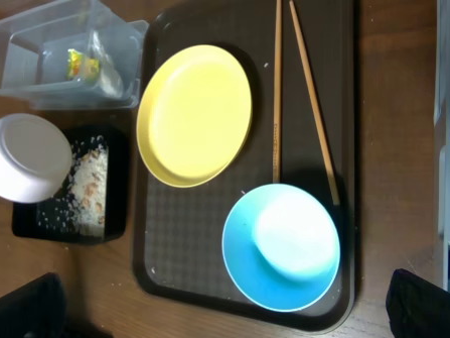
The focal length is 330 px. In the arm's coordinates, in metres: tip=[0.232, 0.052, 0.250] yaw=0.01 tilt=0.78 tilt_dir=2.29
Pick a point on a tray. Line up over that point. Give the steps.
Tray: at (180, 215)
Going straight down, the gripper lands at: (367, 247)
Error right in the image ≈ -0.229 m
Error up in the image ≈ 0.031 m
Image right, in the arm's axes = (cos(yaw), sin(yaw)) = (cos(0.01), sin(0.01)) = (1.000, 0.010)
Image up, in the arm's axes = (-sin(yaw), cos(yaw)) = (-0.010, 1.000)
Move = error right × image right + error up × image up = -0.229 × (1.000, 0.010) + 0.031 × (-0.010, 1.000) = (-0.229, 0.029) m
Target = tip + move = (0.232, 0.052) + (-0.229, 0.029) = (0.003, 0.081) m
Distance to move = √((-0.229)² + 0.029²) = 0.231 m
Lined up to begin with (within 0.02 m)? 0.231 ≥ 0.02, so no
